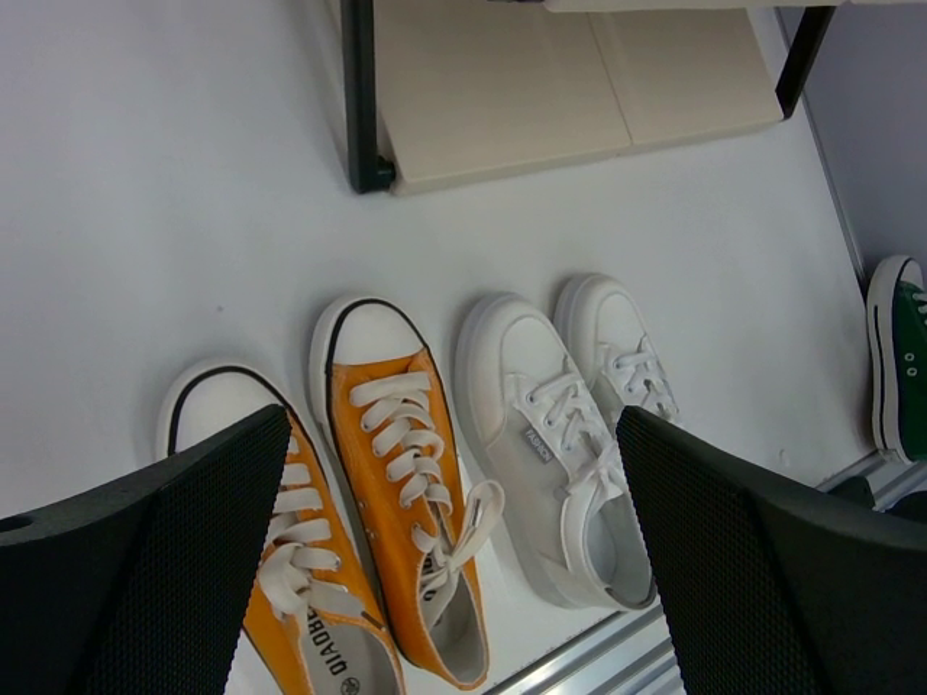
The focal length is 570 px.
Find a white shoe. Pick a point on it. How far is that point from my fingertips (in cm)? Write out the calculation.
Where the fingertips would meet: at (452, 420), depth ~ 14.9 cm
White shoe: at (539, 437), depth ~ 38.7 cm
Forward = object depth - fingertip depth = 38.7 - 14.9 = 23.8 cm
Right of the fingertips ~ 5.4 cm
Down from the fingertips ~ 4.1 cm
Straight-line distance = sqrt(forward**2 + right**2 + down**2) = sqrt(23.8**2 + 5.4**2 + 4.1**2) = 24.7 cm
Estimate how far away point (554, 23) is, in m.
0.487
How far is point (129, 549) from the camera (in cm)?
7.9
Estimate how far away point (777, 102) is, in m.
0.607
